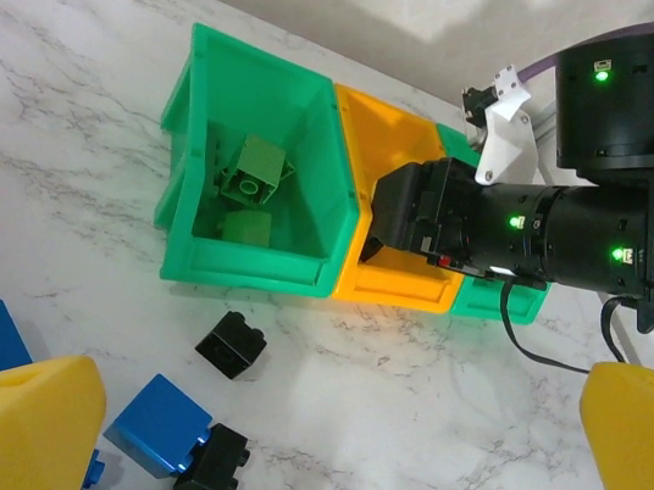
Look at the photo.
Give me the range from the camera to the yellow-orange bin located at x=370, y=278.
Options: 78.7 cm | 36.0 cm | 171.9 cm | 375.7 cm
36.0 cm
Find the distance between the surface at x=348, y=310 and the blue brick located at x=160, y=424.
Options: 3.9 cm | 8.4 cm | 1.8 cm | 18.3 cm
18.3 cm
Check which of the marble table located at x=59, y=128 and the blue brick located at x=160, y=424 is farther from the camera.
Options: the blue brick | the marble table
the marble table
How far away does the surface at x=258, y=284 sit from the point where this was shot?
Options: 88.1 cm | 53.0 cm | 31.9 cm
31.9 cm
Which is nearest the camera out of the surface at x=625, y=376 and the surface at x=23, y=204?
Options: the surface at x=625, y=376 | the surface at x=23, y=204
the surface at x=625, y=376
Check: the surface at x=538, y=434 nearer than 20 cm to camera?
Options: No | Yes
No
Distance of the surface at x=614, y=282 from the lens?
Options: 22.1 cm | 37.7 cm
22.1 cm
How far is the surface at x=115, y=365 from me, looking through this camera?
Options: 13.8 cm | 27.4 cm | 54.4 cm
27.4 cm
